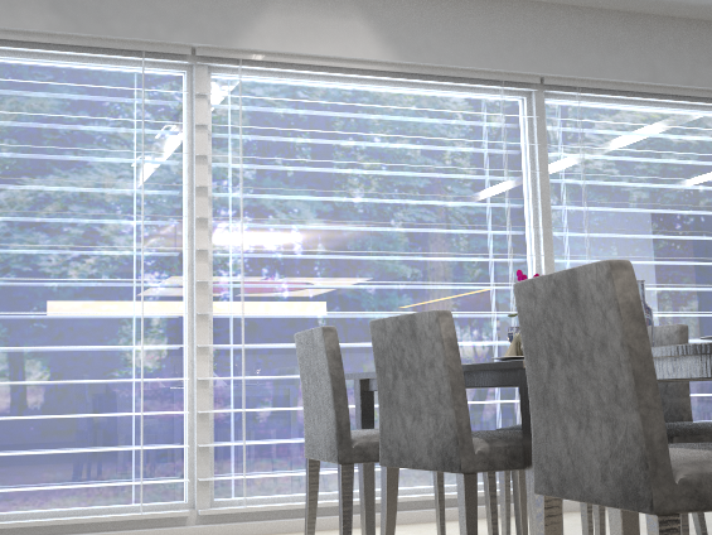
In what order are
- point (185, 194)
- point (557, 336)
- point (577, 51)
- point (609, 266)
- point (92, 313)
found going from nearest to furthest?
point (609, 266) < point (557, 336) < point (92, 313) < point (185, 194) < point (577, 51)

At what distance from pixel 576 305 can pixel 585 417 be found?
18cm

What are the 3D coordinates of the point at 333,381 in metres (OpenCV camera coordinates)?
(-0.06, 0.31, 3.11)

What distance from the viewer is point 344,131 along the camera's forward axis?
17.4 ft

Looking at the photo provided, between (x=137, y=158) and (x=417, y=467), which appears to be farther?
(x=137, y=158)

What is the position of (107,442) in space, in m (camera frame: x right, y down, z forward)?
(-1.04, 0.73, 4.74)

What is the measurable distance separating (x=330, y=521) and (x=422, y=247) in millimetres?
1353

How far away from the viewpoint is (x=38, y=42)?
473 centimetres

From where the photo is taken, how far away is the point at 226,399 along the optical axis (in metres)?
4.94

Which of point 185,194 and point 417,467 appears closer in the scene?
point 417,467

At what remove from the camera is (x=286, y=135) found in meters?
5.18

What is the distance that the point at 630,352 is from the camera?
1.68 metres

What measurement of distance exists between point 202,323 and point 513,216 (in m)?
1.69

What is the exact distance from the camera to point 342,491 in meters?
3.06

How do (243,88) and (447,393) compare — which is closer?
(447,393)

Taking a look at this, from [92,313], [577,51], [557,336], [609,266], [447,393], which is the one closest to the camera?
[609,266]

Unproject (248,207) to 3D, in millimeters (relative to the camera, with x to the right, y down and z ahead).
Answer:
(-488, -274, 5074)

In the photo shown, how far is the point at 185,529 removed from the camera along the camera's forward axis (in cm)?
465

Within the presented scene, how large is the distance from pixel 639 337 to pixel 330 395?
154cm

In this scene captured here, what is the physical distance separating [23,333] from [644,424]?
138 inches

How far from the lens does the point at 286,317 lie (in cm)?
508

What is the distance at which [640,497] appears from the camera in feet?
5.48

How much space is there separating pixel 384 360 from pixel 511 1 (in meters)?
3.13
